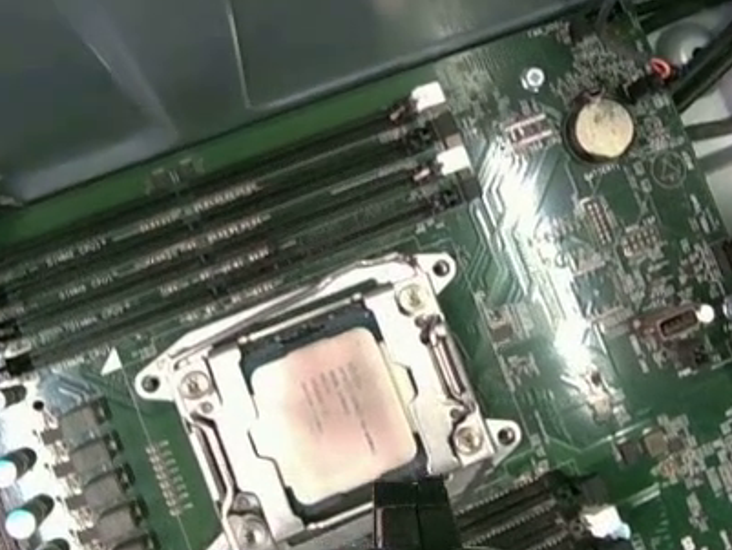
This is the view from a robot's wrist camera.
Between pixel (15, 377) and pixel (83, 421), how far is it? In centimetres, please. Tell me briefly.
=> Roughly 2.3 cm in a straight line.
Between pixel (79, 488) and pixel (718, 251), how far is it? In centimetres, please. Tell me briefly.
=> Roughly 21.2 cm in a straight line.
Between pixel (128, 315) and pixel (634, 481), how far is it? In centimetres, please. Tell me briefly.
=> Roughly 16.5 cm in a straight line.
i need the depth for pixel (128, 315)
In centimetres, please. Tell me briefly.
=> About 21.5 cm from the camera.
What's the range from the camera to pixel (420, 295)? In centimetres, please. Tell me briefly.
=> Around 22.2 cm.
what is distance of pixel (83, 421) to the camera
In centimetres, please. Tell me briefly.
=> 20.8 cm.
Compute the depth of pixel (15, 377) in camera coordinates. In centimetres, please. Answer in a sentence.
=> It's about 20.9 cm away.
